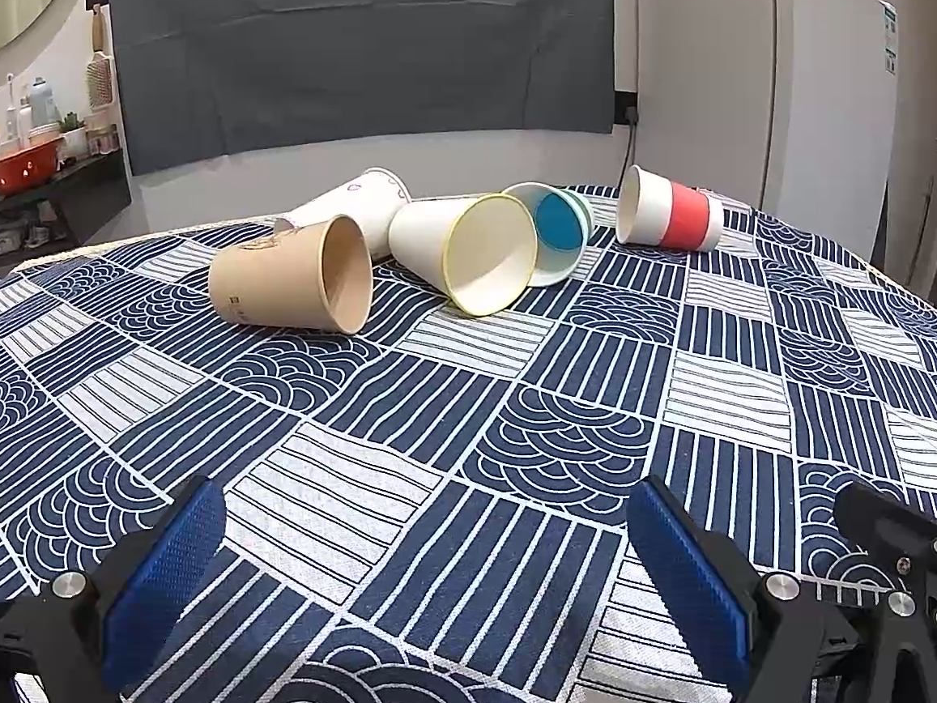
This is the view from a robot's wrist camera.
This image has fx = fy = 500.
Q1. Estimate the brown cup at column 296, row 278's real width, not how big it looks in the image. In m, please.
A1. 0.057 m

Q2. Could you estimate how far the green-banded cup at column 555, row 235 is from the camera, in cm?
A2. 33.7 cm

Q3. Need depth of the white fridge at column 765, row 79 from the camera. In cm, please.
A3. 66.3 cm

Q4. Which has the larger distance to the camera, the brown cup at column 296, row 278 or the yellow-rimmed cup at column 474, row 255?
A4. The yellow-rimmed cup

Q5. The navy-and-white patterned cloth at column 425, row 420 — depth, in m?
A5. 0.228 m

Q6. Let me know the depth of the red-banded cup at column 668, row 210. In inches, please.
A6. 15.1 in

